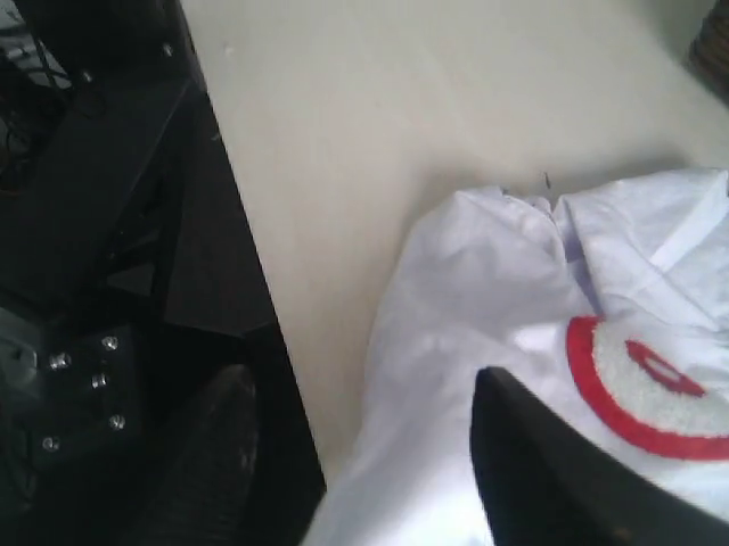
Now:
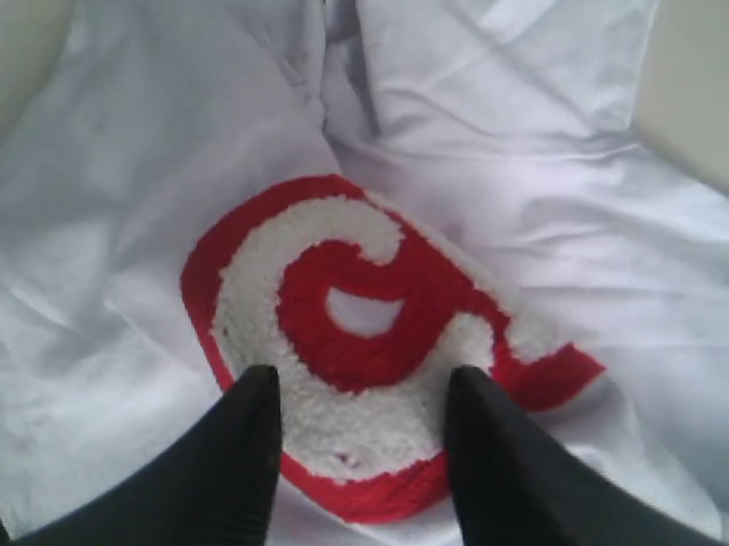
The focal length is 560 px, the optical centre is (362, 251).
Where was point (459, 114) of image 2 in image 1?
[648, 309]
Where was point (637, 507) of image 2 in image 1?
on the gripper
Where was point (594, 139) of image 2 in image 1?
[721, 332]
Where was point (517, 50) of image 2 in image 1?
[671, 277]
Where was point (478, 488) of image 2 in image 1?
on the gripper
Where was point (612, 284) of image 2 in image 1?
out of view
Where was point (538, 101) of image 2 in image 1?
[688, 307]
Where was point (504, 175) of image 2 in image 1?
[674, 347]
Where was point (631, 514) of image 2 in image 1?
on the gripper
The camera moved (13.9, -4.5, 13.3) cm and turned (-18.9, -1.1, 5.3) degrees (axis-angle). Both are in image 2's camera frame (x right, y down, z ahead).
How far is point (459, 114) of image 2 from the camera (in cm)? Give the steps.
Match in image 1: (648, 309)
Lens distortion: small
Without the rotation = (648, 309) rotated by (18.9, 1.1, -5.3) degrees = (666, 93)
Disparity in x = 666 - 459 = 207 px
Pixels from centre = 666 - 362 = 304 px
Depth = (focal length * move right - pixels from centre * move ahead) / disparity = (560 * 13.9 - 304 * 13.3) / 207 = (7784 - 4043.2) / 207 = 3740.8 / 207 = 18.1 cm
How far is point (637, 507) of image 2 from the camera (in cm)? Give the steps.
Match in image 1: it moves with the camera, so can't triangulate
Estimated depth: about 7.0 cm
